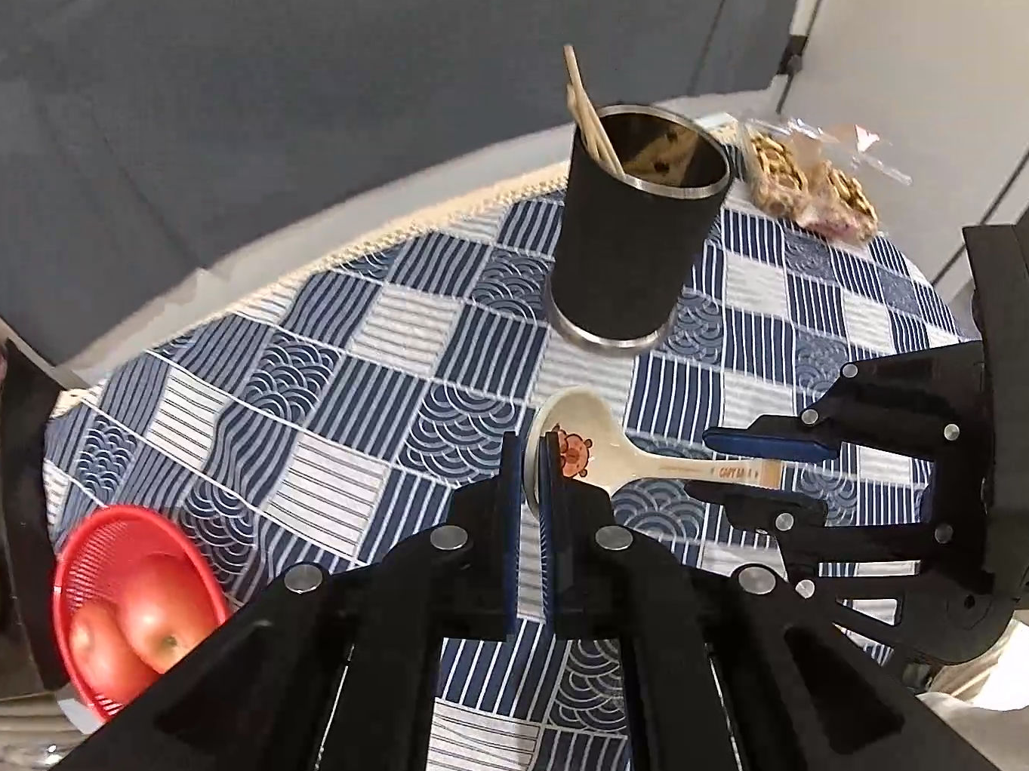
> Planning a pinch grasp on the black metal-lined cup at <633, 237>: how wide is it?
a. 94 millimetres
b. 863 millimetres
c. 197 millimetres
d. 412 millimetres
a
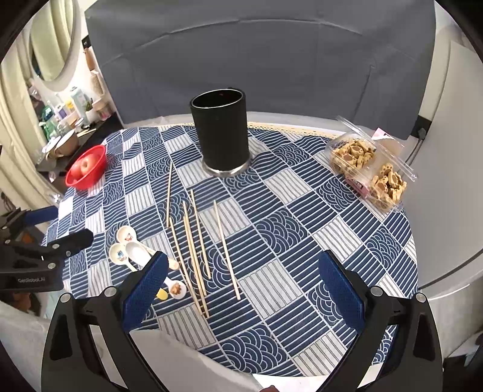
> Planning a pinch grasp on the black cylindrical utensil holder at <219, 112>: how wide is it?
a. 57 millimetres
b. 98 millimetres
b
